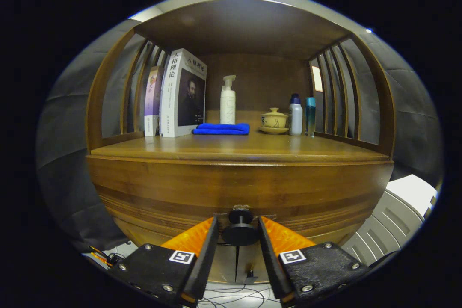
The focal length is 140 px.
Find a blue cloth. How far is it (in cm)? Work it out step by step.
Location: (207, 128)
Edges: (193, 129), (249, 129)
Apparent span = 249 - 193 = 56 px
Real span ~ 13.8 cm
Distance = focal length * real span / apparent span = 140 * 13.8 / 56 = 34.5 cm
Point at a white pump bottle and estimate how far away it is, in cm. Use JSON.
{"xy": [228, 93], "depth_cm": 34.4}
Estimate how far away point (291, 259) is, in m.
0.055
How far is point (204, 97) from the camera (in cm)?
39.5
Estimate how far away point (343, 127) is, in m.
0.274
